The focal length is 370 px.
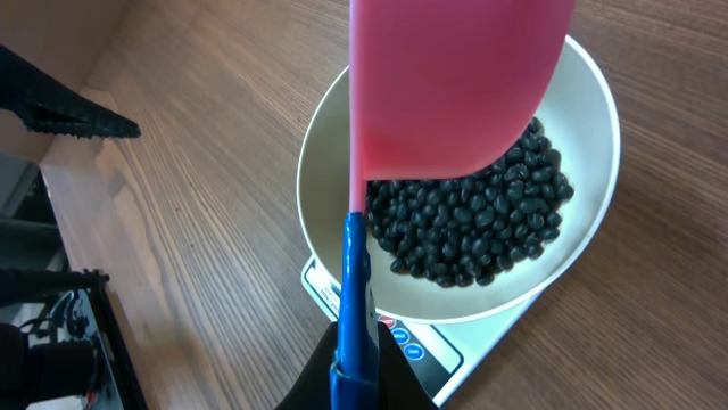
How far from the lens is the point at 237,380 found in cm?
36.0

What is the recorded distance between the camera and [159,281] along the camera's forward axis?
18.09 inches

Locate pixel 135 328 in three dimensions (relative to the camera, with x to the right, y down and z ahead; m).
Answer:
(-0.286, 0.158, 0.467)

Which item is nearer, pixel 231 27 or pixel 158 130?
pixel 231 27

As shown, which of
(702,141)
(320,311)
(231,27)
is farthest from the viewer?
(231,27)

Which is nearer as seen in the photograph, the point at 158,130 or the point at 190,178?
the point at 190,178

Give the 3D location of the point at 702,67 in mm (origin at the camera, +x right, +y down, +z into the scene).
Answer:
(207, -83, 221)

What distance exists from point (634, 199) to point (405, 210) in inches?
5.53

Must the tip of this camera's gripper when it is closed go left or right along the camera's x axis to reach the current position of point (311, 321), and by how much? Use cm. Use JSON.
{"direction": "left", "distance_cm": 4.4}

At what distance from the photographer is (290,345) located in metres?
0.335

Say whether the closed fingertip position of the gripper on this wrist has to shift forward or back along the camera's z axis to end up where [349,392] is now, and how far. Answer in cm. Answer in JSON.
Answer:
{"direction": "back", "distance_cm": 3.4}

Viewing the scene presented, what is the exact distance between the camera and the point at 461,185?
0.223 meters

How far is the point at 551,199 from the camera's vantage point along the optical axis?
0.678 feet

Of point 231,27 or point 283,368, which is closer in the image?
point 283,368

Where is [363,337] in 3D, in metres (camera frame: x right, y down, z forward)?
(0.001, 0.024, 0.065)

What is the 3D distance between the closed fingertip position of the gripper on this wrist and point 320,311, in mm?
242

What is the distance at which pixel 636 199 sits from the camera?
0.736 ft

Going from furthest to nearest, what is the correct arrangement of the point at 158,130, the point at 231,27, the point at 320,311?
the point at 158,130, the point at 231,27, the point at 320,311

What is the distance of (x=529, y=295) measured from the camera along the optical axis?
151mm

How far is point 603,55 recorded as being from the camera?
251 millimetres

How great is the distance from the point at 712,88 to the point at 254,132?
392 millimetres

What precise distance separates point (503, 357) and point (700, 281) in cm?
11.7

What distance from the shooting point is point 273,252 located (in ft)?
1.214

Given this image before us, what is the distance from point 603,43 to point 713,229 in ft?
0.451

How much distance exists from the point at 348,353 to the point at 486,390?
22.3cm

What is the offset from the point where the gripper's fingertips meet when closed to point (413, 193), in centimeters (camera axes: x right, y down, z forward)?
(3.4, -4.2, 14.2)

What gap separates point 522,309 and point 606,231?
7.2 centimetres
